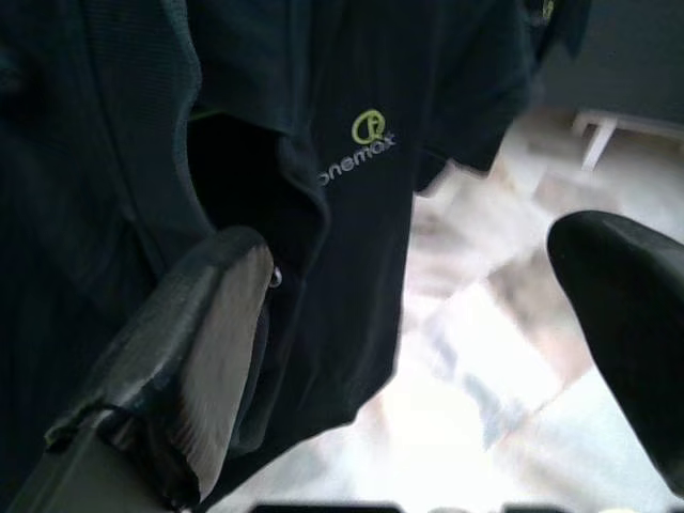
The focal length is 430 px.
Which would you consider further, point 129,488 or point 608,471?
point 608,471

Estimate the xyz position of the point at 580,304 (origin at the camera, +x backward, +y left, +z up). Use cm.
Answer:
(-9.3, -5.1, -1.1)

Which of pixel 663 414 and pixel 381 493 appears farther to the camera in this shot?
pixel 381 493

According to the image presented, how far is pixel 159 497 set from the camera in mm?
66

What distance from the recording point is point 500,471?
75.9cm

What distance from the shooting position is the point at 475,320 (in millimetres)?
982

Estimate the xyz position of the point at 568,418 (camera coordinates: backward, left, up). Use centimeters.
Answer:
(-83.4, -43.4, -32.3)

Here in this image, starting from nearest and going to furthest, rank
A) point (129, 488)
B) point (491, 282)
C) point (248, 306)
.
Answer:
1. point (129, 488)
2. point (248, 306)
3. point (491, 282)

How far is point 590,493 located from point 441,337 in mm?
373

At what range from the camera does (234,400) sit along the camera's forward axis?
0.079 meters

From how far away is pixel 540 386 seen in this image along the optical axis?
2.873 feet

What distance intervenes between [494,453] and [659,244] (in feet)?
2.706

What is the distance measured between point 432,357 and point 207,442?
887 mm

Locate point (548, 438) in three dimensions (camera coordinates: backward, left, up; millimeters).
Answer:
(-804, -383, -349)

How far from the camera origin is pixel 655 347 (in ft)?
0.231

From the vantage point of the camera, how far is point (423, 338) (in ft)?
3.085

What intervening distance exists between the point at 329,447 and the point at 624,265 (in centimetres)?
78.1

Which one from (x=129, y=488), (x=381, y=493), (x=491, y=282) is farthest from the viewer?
(x=491, y=282)

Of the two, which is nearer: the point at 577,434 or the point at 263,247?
the point at 263,247

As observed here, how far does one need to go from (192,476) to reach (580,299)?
0.271 feet

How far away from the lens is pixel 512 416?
2.725 ft

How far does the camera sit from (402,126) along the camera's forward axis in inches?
12.00
